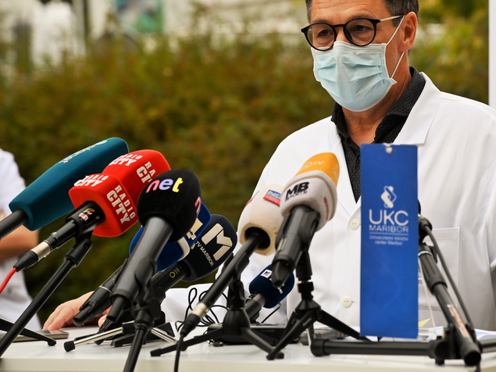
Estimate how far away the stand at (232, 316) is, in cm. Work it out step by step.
Endpoints: (249, 244), (153, 356)
True size ≈ 21.4 cm
Apparent size = sqrt((249 - 153)^2 + (356 - 244)^2) = 148 px
Focal length ≈ 2440 px
Depth = focal length * true size / apparent size = 2440 * 21.4 / 148 = 352.8 cm
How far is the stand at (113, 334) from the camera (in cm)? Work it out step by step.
Endpoints: (64, 342), (173, 333)
True size ≈ 16.2 cm
Apparent size = sqrt((173 - 64)^2 + (342 - 333)^2) = 109 px
Depth = focal length * true size / apparent size = 2440 * 16.2 / 109 = 362.6 cm
